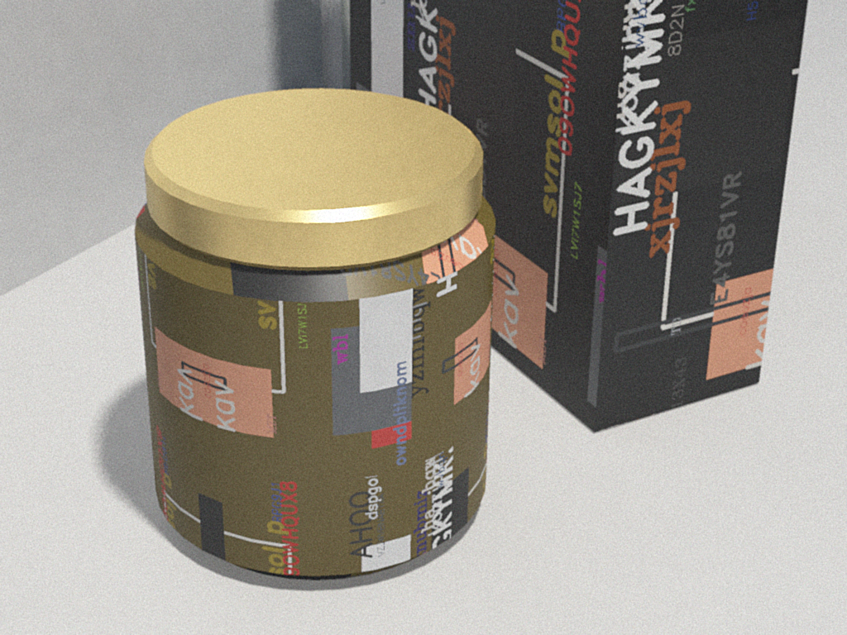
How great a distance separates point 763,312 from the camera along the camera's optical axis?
47.8 centimetres

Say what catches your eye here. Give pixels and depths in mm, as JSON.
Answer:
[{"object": "jar", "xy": [317, 329], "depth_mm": 362}]

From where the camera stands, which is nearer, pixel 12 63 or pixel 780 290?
pixel 12 63

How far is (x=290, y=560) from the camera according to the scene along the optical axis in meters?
0.39

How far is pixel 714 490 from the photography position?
0.44 m

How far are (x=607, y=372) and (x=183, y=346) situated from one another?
5.34 inches

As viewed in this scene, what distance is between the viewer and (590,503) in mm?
434

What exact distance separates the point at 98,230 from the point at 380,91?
0.382 ft

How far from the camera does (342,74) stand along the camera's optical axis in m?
0.68

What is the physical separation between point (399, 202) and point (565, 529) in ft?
0.37

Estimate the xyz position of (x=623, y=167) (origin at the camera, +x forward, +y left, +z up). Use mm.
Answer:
(426, -53, 40)

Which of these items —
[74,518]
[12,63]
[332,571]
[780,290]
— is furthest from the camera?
[780,290]

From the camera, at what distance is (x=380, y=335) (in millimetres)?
366

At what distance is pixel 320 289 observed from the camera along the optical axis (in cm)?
35.9

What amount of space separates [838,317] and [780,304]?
0.02 m

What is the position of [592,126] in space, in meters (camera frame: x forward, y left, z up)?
(0.429, -0.046, 0.051)

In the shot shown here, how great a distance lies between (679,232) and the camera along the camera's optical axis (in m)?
0.45

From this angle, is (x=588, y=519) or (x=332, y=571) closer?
(x=332, y=571)
